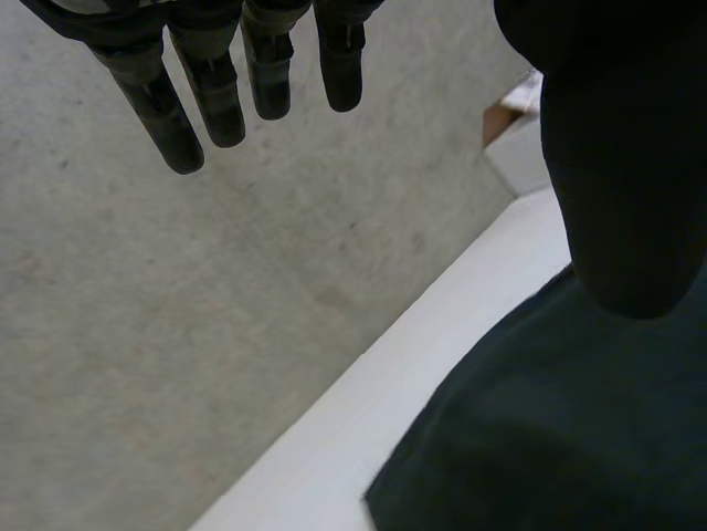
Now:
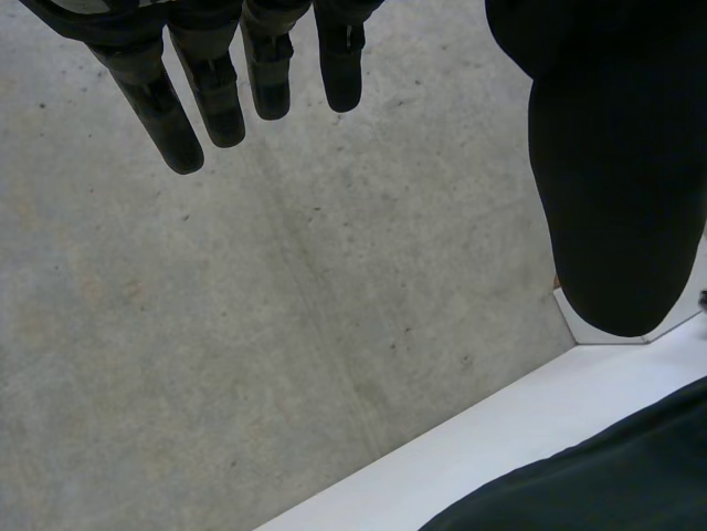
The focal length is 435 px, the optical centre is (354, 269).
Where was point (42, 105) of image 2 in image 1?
out of view
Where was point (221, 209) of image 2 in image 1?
[105, 144]
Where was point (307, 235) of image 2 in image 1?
[216, 150]
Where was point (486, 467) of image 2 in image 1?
[467, 330]
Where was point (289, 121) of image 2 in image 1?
hidden
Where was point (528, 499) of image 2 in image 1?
[533, 337]
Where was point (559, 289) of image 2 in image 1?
[491, 146]
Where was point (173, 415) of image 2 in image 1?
[131, 382]
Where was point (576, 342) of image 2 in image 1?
[513, 196]
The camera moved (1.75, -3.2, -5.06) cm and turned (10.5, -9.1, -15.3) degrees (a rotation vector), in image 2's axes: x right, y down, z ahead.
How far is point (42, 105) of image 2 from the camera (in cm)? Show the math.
Same point in image 1: out of view, so can't triangulate
Depth by eye ≈ 69.3 cm
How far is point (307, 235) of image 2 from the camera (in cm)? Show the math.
Same point in image 1: (216, 150)
Lens distortion: small
With the camera's turn undone = (216, 150) rotated by (-10.5, 9.1, 15.3) degrees = (315, 213)
Disparity in y = 213 - 235 = -22 px
Pixels from centre = 213 - 269 = -56 px
Depth = (focal length × move down - pixels from centre × move ahead) / disparity = (435 × (-3.2) - (-56) × (-5.06)) / (-22) = (-1392 - 283.36) / (-22) = -1675.36 / (-22) = 76.2 cm
